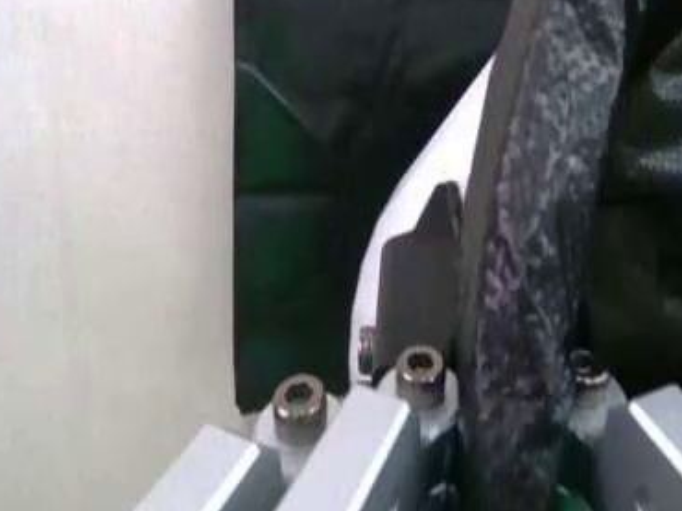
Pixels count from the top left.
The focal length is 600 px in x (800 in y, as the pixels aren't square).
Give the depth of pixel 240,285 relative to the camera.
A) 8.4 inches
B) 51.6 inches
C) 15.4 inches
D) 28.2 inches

C) 15.4 inches

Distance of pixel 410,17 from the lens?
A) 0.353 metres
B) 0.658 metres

A) 0.353 metres

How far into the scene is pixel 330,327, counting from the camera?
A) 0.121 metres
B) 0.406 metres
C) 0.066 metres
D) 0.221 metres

B) 0.406 metres

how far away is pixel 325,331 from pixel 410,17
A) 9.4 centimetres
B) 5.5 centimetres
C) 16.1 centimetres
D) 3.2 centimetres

C) 16.1 centimetres

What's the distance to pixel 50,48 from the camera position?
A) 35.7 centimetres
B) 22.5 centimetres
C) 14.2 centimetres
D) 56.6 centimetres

A) 35.7 centimetres

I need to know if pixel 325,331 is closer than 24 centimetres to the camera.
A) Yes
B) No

B) No

